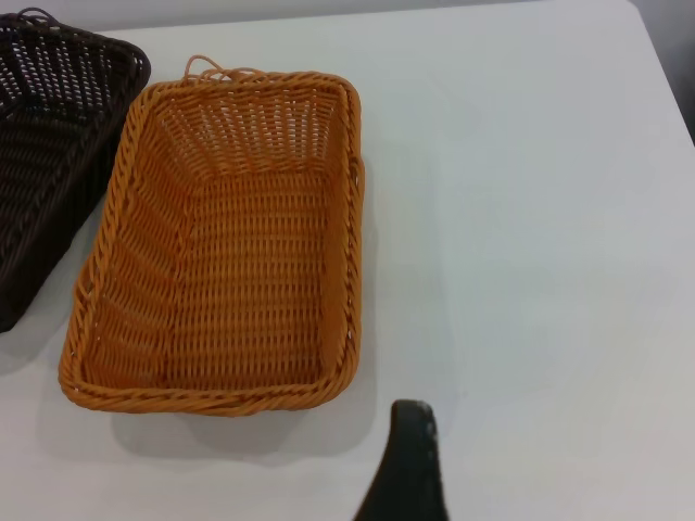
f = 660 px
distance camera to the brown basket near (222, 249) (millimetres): 583
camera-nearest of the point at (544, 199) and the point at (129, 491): point at (129, 491)
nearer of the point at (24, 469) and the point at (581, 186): point at (24, 469)
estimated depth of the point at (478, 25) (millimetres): 744
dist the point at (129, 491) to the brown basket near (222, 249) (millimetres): 211
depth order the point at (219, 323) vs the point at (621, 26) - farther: point at (621, 26)
